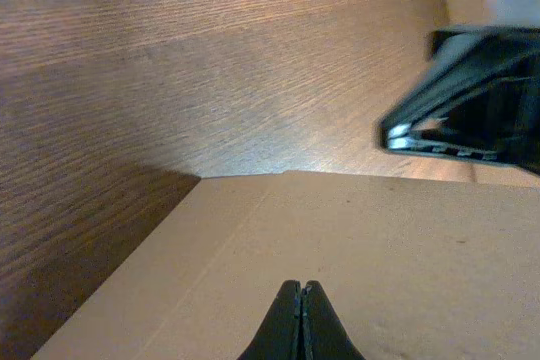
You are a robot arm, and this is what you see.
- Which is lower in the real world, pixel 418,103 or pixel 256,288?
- Pixel 256,288.
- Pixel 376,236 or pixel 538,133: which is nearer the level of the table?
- Pixel 376,236.
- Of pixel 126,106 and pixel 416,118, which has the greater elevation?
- Pixel 416,118.
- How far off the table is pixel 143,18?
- About 0.0 cm.
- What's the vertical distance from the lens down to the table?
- About 24.2 cm.
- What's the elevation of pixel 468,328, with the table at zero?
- About 21.3 cm.
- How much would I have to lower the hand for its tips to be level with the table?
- About 17.7 cm.
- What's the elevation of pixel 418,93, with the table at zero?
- About 17.8 cm.
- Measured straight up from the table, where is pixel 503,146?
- About 20.5 cm.
